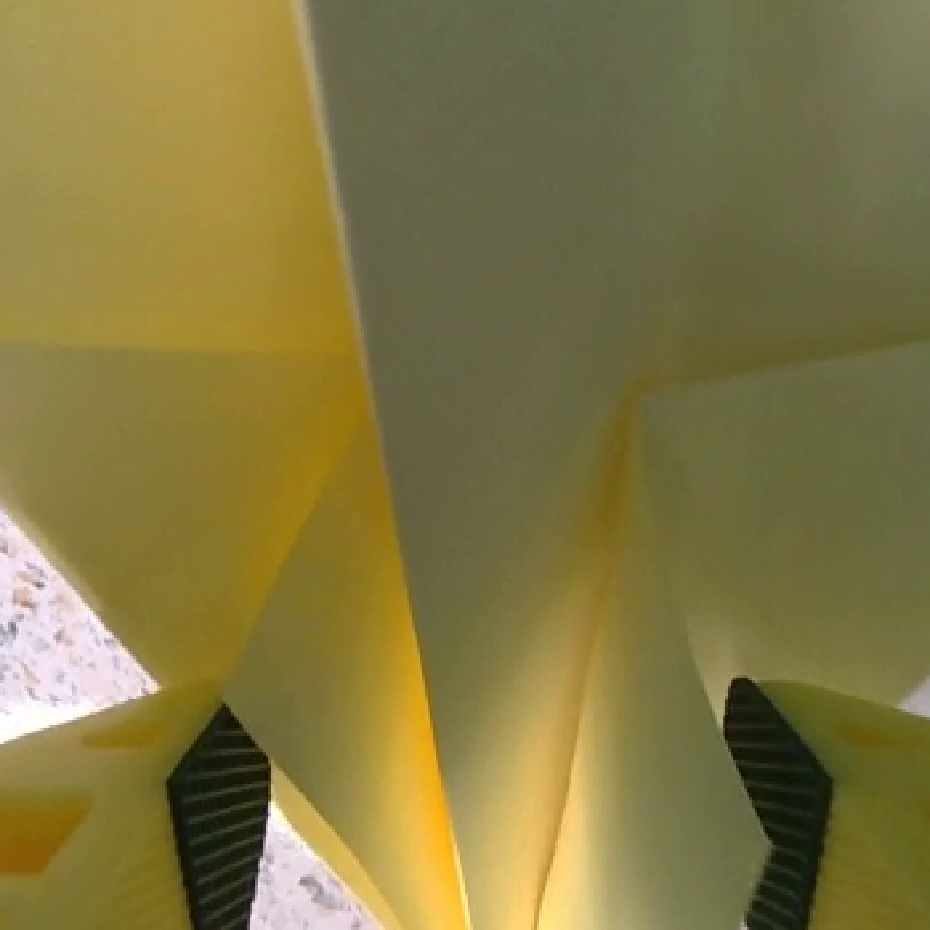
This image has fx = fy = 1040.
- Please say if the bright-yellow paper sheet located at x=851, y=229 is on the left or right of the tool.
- Looks like right.
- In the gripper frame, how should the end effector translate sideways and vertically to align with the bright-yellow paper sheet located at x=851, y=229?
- Go 3.7 centimeters to the right and 3.6 centimeters up.
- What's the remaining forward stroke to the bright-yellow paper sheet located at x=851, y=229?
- Roughly 3.3 centimeters.
